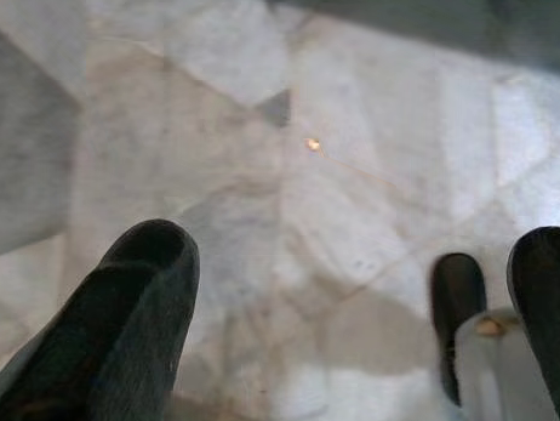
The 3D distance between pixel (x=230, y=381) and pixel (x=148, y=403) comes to 63.9 cm.
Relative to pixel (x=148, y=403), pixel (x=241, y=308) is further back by 60.2 cm.
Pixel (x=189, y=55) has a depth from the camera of 71.3 cm.
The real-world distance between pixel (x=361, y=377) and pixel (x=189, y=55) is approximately 50.0 cm.
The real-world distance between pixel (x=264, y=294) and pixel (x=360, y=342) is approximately 14.3 cm.
